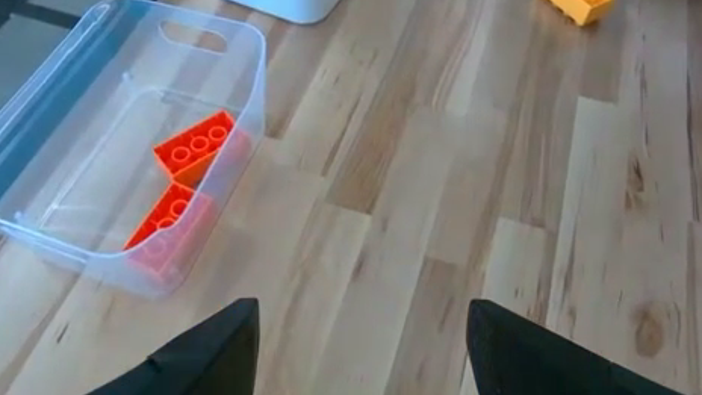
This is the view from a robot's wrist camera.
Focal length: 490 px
if the hand moves 20in straight ahead, does it still fall short of the red-orange block located at <188, 152> -> no
Estimate how far the red-orange block located at <188, 152> sits to the left or right of the gripper tips. No need to be exact. -> left: 4in
